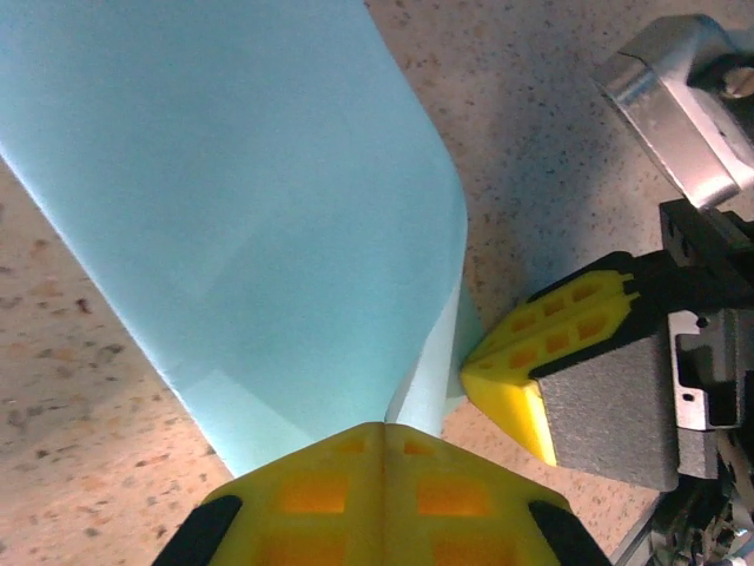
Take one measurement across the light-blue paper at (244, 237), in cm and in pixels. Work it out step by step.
Real size ≈ 11.7 cm
Opposite edges: (63, 237), (464, 237)
Size in the image = 464 − 63 = 401 px
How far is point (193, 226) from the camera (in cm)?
11.0
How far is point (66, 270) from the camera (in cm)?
9.7
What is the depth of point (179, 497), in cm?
11.6
